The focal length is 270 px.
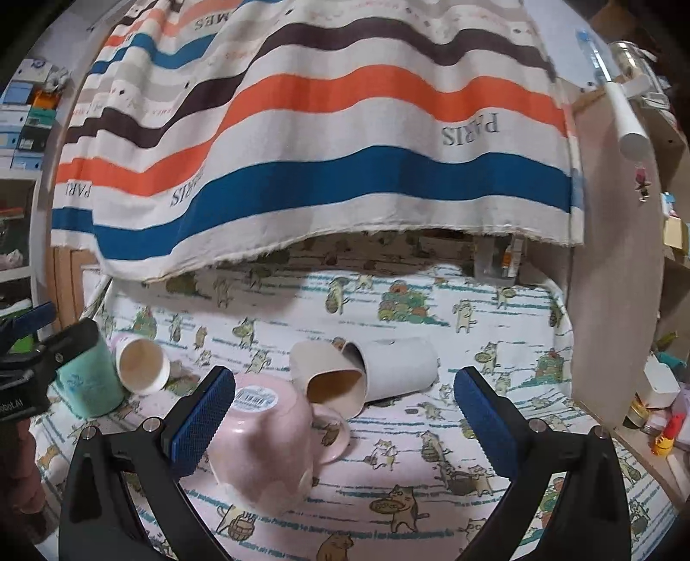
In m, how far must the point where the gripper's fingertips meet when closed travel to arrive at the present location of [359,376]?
0.176

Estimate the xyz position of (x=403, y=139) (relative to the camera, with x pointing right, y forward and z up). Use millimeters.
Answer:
(76, 301, 199)

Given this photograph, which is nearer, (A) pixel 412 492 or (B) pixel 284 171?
(A) pixel 412 492

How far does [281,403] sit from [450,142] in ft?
1.441

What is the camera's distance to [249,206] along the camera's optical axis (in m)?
0.295

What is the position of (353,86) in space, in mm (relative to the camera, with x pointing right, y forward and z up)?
(12, 299, 294)

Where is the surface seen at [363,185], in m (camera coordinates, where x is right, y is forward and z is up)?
(0.024, 0.317, 0.134)

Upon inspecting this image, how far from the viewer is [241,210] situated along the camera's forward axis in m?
0.295

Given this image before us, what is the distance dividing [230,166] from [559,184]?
47.3cm

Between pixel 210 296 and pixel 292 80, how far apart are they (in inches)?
14.69

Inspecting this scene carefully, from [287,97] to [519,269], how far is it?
48.7 cm

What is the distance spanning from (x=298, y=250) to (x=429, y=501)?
477mm

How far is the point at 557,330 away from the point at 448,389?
0.233 m

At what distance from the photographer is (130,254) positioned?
36.2cm

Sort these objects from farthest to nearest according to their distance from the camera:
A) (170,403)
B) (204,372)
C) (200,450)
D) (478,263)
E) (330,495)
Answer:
1. (478,263)
2. (204,372)
3. (170,403)
4. (330,495)
5. (200,450)

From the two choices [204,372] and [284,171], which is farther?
[204,372]

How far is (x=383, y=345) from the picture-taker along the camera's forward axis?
32.0 centimetres

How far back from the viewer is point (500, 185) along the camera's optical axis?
0.298 meters

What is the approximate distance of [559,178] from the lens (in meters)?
0.276

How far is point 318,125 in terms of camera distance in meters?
0.326

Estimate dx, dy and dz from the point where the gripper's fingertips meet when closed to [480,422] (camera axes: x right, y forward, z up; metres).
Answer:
(0.048, -0.051, -0.011)

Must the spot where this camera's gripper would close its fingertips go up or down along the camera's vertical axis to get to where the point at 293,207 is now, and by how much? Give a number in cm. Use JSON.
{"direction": "up", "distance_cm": 14.6}

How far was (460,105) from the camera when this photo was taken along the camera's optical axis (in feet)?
1.101

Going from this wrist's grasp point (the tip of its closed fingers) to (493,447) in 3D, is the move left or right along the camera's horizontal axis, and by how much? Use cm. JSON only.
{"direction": "right", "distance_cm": 4.8}

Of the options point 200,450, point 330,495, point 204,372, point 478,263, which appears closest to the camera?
point 200,450

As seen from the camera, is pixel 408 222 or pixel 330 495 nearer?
pixel 330 495

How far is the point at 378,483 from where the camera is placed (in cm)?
18.4
